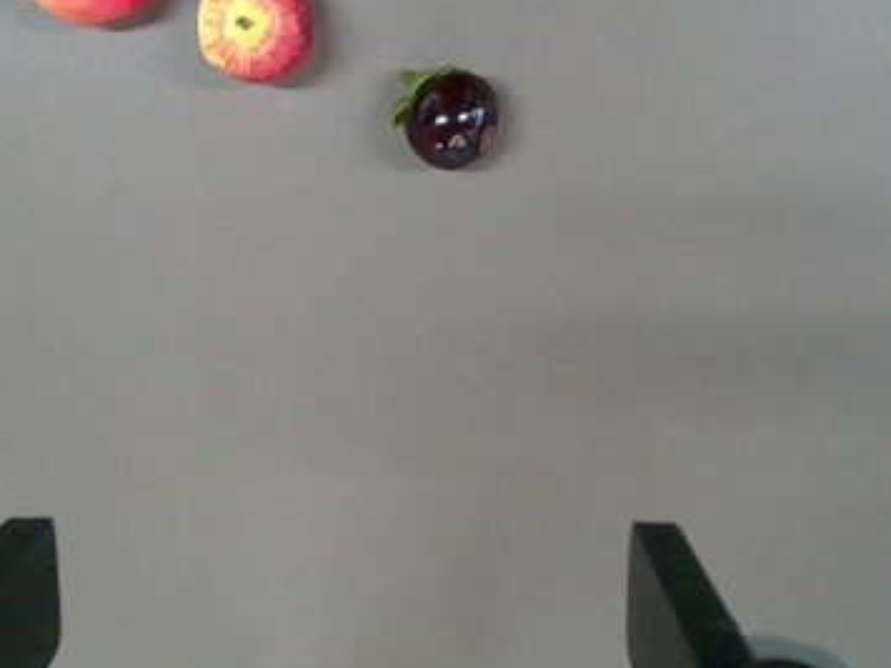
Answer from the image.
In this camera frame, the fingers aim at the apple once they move up.
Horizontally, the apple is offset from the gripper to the left.
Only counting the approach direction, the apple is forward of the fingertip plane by forty-two centimetres.
